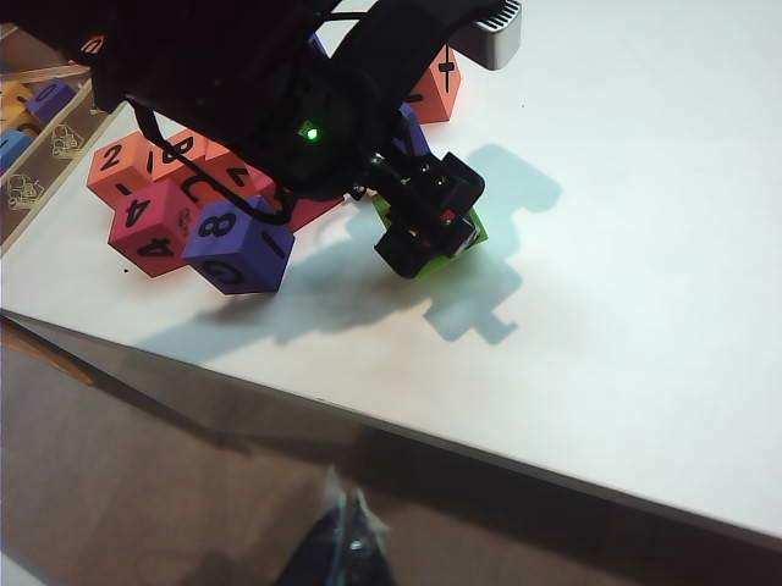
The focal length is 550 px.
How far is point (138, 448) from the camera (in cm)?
138.3
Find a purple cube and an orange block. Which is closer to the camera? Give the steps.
Purple cube: pixel (240, 253), depth ≈ 37.3 cm
Orange block: pixel (120, 170), depth ≈ 49.0 cm
Compare the depths: 37.3 < 49.0
Closer: purple cube
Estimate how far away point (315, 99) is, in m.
0.223
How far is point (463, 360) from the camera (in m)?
0.323
